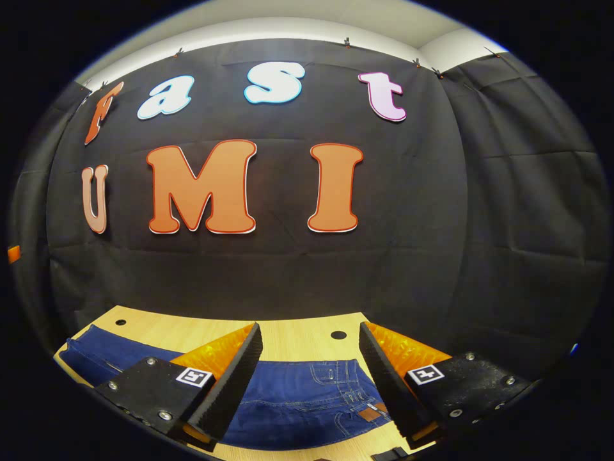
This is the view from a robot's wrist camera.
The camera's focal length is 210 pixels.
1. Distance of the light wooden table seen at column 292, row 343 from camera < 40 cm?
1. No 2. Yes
1
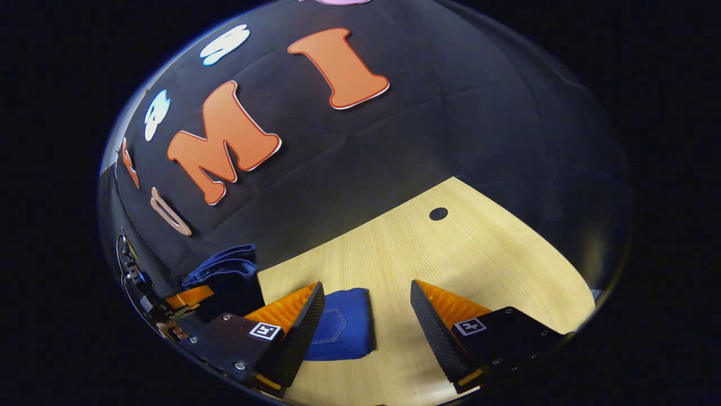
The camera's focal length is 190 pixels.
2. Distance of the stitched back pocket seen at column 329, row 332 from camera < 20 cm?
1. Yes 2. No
2
